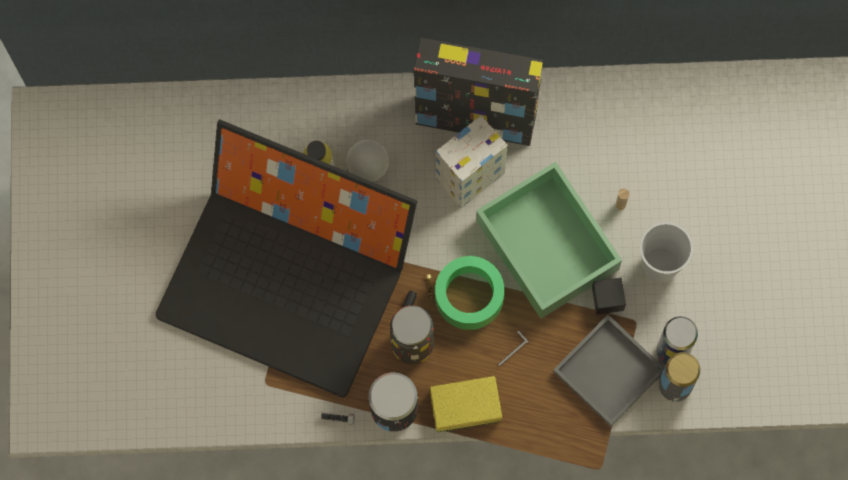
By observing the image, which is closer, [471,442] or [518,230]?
[518,230]

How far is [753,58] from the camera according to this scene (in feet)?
13.751

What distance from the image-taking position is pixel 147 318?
388.9cm

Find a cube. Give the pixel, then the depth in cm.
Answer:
(608, 296), 384.5 cm

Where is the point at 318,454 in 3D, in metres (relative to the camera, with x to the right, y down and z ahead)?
(-0.201, 0.409, 4.691)

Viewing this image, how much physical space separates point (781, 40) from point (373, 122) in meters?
0.707

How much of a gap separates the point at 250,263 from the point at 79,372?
12.54 inches

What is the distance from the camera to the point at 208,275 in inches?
153.27

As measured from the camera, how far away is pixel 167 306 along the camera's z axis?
3.881 metres

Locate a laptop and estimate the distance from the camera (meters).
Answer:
[289,261], 3.898 meters

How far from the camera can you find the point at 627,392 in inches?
151.57

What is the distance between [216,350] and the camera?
3.876 meters

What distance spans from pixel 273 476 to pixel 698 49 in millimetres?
1206

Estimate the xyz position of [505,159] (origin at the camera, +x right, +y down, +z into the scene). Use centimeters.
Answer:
(12.8, -12.6, 386.1)

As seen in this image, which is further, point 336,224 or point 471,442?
point 471,442

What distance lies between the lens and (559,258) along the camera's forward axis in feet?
12.809

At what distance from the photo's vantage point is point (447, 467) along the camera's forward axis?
15.362ft

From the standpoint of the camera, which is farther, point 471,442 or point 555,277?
point 471,442

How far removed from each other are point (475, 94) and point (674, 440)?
119.0cm
